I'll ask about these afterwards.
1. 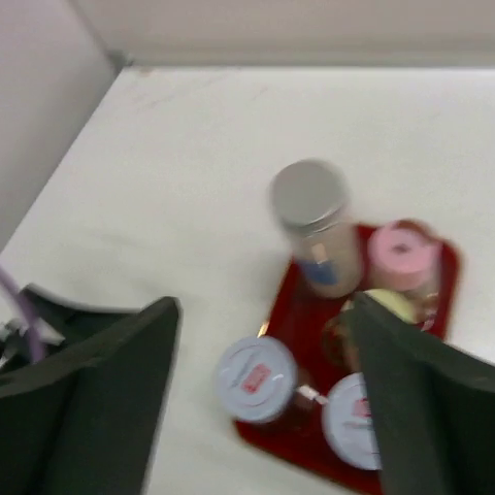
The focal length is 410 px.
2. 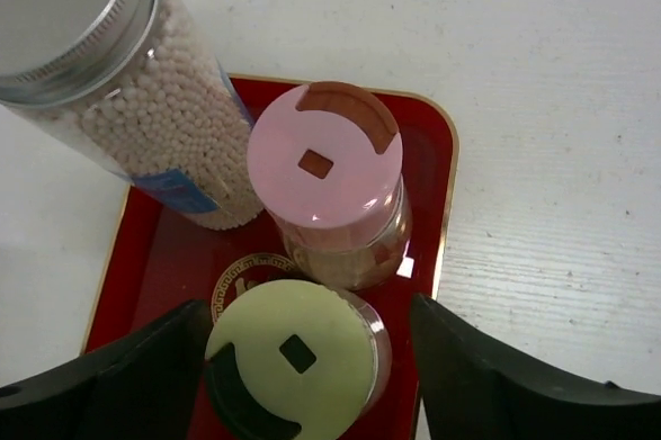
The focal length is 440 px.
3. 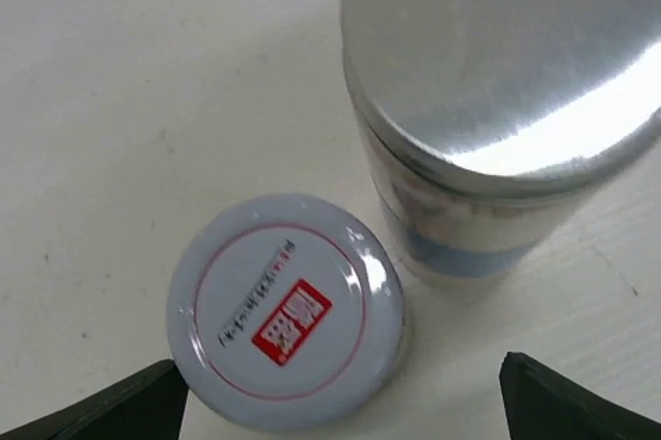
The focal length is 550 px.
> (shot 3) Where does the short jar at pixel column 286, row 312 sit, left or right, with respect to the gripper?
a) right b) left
b
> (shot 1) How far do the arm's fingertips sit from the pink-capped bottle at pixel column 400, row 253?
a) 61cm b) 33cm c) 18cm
c
